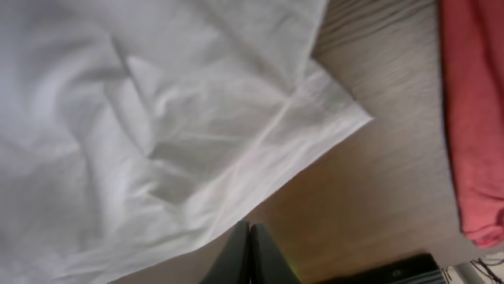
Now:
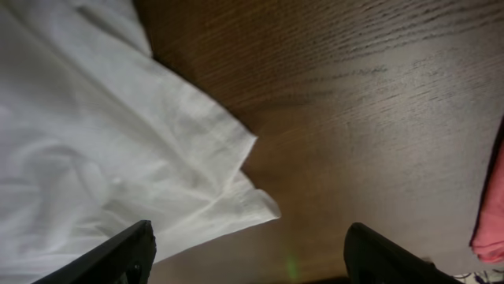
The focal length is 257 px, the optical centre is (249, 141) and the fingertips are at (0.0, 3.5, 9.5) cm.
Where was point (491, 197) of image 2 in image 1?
[462, 181]
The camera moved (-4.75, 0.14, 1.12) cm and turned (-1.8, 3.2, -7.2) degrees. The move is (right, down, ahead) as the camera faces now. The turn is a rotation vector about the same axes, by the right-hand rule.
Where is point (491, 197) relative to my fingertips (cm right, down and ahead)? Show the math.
In image 1: (462, 181)
Lens distortion: small
Without the rotation = (462, 181) rotated by (1.8, -3.2, 7.2) degrees = (432, 195)
Disparity in x = 432 - 491 = -59 px
Pixels from centre = 432 - 249 = 183 px
Depth = (focal length × move right - pixels from centre × move ahead) / disparity = (257 × (-4.75) - 183 × 1.12) / (-59) = (-1220.75 - 204.96) / (-59) = -1425.71 / (-59) = 24.2 cm
Right of the camera ≈ 23.1 cm
Down from the camera ≈ 5.4 cm
From the fingertips = (right, down, depth) - fingertips = (23.1, 5.4, 24.2) - (0.0, 3.5, 9.5) = (23.1, 1.9, 14.7) cm
Would the fingertips close on that exact spot? no
